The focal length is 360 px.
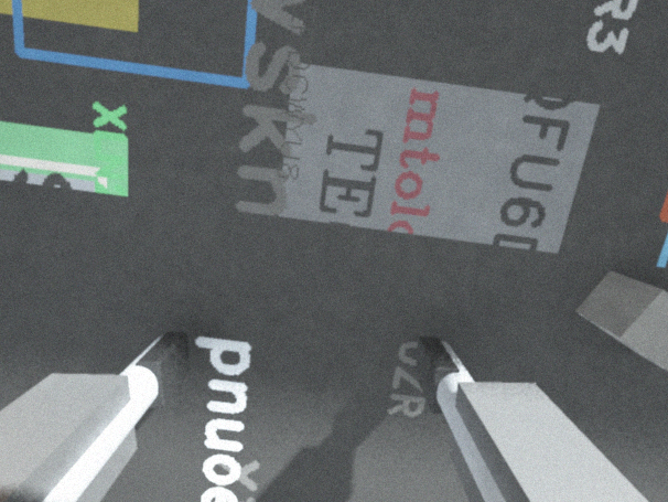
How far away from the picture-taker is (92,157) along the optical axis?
0.462ft

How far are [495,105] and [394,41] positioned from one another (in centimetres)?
4.4

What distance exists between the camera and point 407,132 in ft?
0.46

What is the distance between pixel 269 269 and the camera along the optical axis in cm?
15.1

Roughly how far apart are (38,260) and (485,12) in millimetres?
199

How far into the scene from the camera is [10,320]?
0.16m

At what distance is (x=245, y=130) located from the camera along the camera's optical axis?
13.9 cm

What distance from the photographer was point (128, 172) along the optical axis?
142 mm

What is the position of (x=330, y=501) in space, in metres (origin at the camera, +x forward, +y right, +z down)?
(0.176, -0.002, 0.122)

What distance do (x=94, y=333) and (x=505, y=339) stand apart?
17.9 centimetres

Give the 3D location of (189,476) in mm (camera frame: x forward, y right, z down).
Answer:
(173, -70, 109)

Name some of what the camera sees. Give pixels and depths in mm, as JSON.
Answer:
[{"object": "block", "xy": [638, 318], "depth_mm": 129}]

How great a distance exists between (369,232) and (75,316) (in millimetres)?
132

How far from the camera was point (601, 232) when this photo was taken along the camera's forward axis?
14.7 centimetres

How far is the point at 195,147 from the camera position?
0.14 meters

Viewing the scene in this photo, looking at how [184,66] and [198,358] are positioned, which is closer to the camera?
[184,66]
